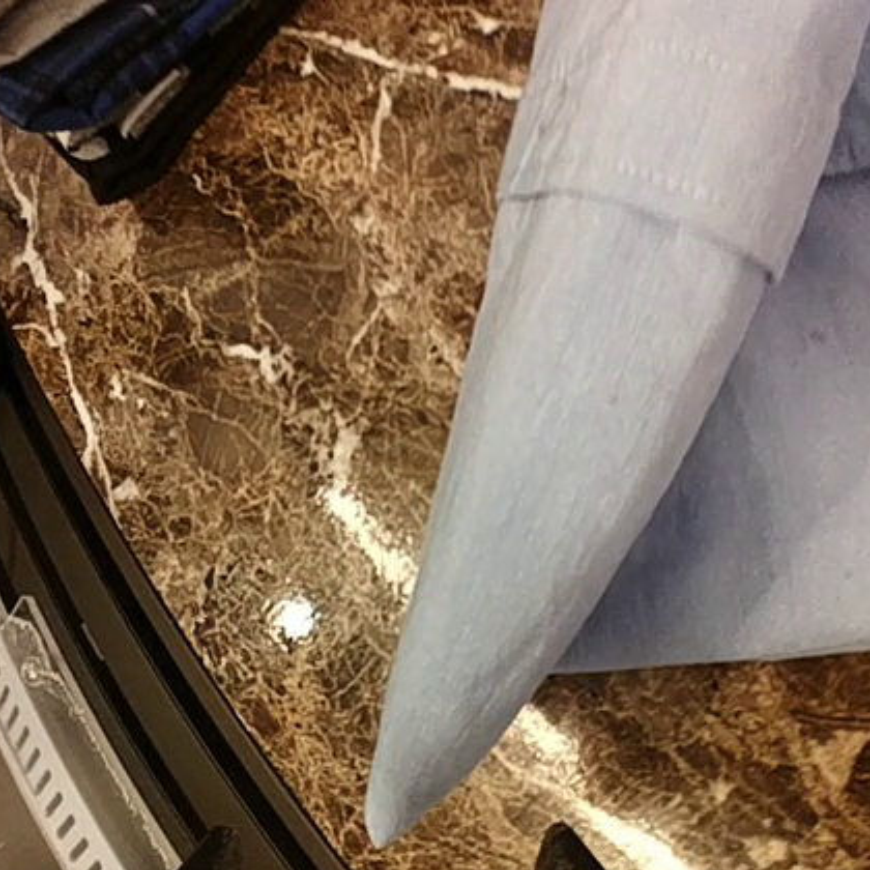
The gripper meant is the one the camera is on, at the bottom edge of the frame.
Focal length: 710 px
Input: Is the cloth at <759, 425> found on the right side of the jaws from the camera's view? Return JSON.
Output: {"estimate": true}
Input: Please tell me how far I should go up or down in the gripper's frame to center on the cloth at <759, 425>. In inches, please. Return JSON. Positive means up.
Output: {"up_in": 1.6}
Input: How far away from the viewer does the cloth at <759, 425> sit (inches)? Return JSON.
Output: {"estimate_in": 5.6}
